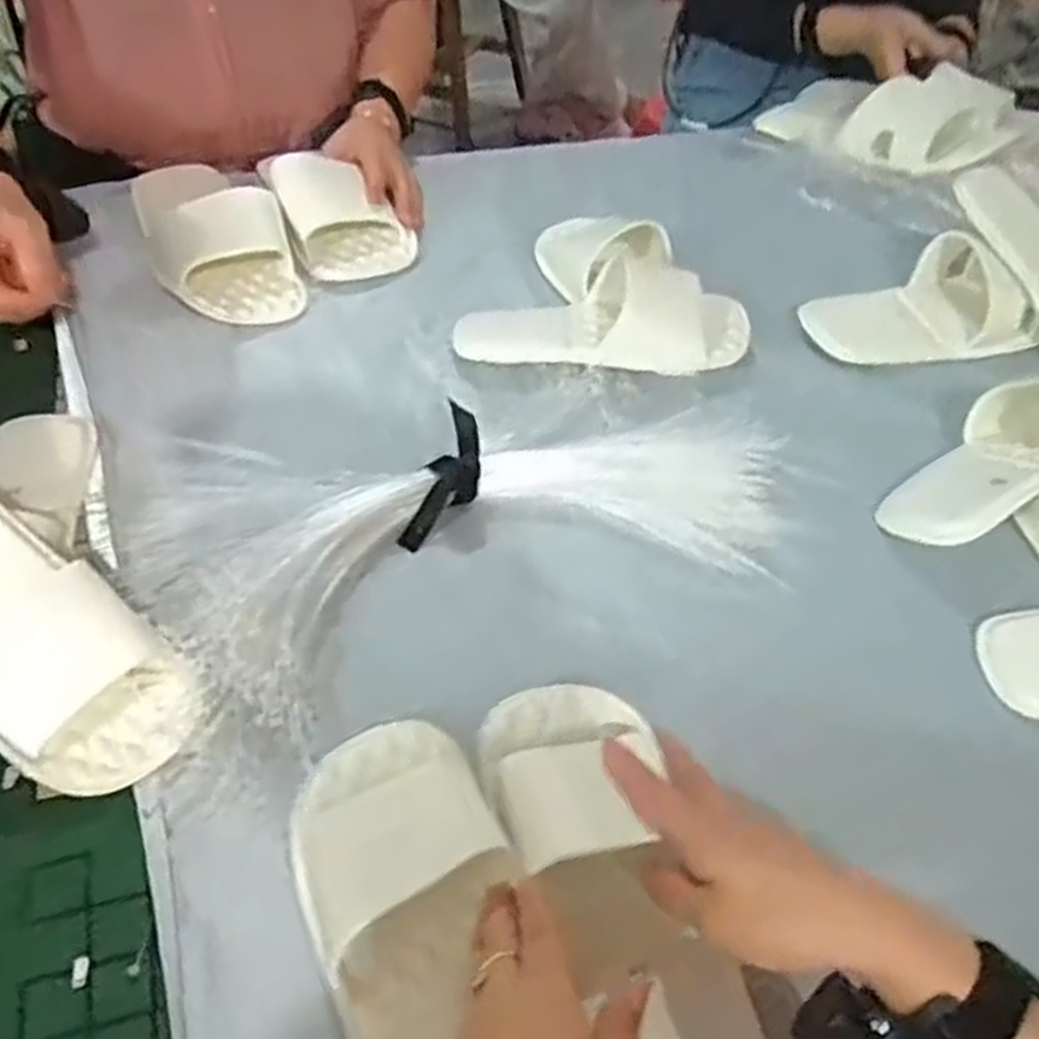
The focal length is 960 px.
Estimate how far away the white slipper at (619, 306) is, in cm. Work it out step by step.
Edge pixels: (455, 322), (749, 343)
Actual span across the line of sight ≈ 24.1 cm
Span in the image = √((749 - 455)² + (343 - 322)²) = 295 px
Depth = focal length × actual span / span in the image = 960 × 24.1 / 295 = 78.4 cm
